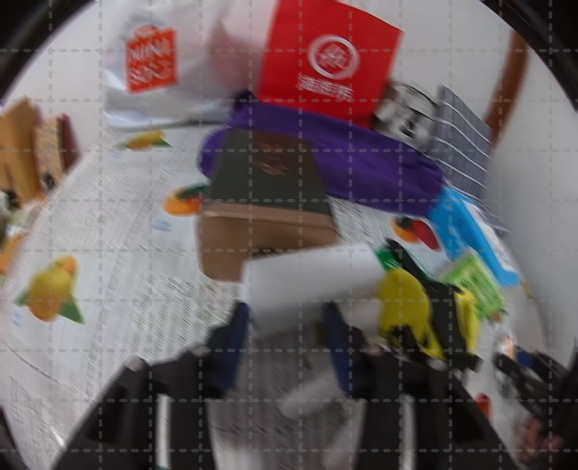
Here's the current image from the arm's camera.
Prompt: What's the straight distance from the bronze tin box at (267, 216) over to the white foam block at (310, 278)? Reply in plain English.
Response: The white foam block at (310, 278) lies at a distance from the bronze tin box at (267, 216) of about 3.8cm.

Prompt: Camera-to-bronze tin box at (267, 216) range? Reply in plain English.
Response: The bronze tin box at (267, 216) is at a depth of 11.2cm.

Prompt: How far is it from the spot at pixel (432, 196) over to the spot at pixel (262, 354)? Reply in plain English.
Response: The real-world distance between the spot at pixel (432, 196) and the spot at pixel (262, 354) is approximately 28.8cm.

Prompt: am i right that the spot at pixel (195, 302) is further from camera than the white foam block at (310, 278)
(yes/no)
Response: Yes

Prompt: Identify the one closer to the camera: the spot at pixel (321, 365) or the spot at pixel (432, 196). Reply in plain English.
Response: Of the spot at pixel (321, 365) and the spot at pixel (432, 196), the camera is closer to the spot at pixel (321, 365).

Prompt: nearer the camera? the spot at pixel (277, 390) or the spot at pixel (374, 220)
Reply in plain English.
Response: The nearer to the camera, of the spot at pixel (277, 390) and the spot at pixel (374, 220), is the spot at pixel (277, 390).

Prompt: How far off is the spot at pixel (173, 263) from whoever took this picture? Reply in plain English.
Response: From where the picture was taken, the spot at pixel (173, 263) is about 15.0cm away.

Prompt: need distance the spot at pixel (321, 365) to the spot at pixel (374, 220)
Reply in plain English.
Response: In the real scene, the spot at pixel (321, 365) and the spot at pixel (374, 220) are separated by 17.1cm, point to point.

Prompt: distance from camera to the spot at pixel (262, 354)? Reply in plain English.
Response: Relative to the camera, the spot at pixel (262, 354) sits at a depth of 12.5cm.

